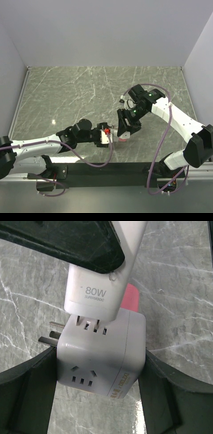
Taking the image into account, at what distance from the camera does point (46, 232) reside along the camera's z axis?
0.221 feet

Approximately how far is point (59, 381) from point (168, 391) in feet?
0.286

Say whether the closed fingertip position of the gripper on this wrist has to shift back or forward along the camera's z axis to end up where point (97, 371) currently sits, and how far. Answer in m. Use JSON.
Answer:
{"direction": "back", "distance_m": 0.033}

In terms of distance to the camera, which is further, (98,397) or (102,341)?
(98,397)

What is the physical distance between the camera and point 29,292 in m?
0.384

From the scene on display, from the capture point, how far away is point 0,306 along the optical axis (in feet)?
1.348

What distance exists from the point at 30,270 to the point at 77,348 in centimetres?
36.5

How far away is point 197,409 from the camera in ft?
0.172

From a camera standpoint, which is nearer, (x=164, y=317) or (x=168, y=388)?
(x=168, y=388)

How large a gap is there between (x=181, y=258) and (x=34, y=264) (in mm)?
317

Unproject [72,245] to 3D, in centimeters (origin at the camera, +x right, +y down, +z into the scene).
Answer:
(-1.4, -3.3, 6.9)

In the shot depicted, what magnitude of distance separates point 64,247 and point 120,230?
2.5 cm

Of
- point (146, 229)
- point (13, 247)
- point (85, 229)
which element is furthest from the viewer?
point (13, 247)

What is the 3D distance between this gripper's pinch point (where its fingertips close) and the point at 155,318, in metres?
0.139

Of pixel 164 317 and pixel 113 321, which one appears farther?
pixel 164 317

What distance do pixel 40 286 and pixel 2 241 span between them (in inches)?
9.61

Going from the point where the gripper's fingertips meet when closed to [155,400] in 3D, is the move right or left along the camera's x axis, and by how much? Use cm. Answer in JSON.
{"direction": "right", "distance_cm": 3.2}

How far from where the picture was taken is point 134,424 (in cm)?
23.1

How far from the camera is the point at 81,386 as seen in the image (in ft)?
0.430

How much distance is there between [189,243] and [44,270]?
0.291 meters

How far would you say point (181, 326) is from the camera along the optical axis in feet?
0.794

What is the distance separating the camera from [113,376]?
11.7cm

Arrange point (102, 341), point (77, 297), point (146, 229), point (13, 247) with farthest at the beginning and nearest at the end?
1. point (13, 247)
2. point (146, 229)
3. point (102, 341)
4. point (77, 297)

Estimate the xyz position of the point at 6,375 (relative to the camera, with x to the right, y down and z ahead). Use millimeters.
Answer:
(-47, 23, 81)

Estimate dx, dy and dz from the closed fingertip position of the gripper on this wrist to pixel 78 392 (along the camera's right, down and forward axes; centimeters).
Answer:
(-3.8, 8.5, 12.6)

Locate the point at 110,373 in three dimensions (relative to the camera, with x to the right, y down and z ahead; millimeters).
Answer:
(3, 31, 115)

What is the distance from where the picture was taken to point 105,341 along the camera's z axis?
0.363 ft
